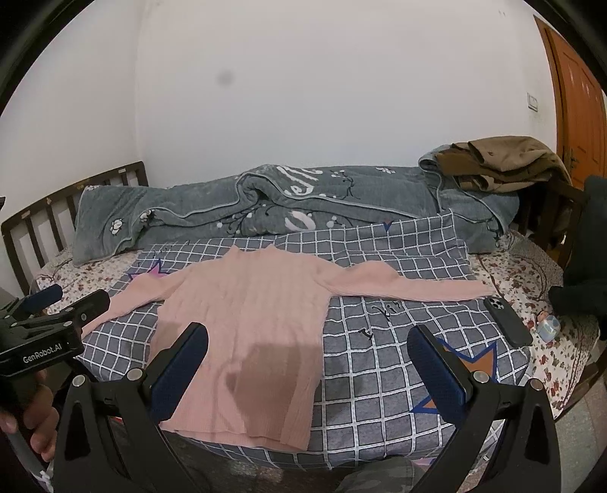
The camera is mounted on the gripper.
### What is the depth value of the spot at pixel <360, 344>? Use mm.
347

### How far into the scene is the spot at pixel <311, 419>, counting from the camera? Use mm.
265

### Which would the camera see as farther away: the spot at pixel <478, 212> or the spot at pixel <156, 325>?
spot at pixel <478, 212>

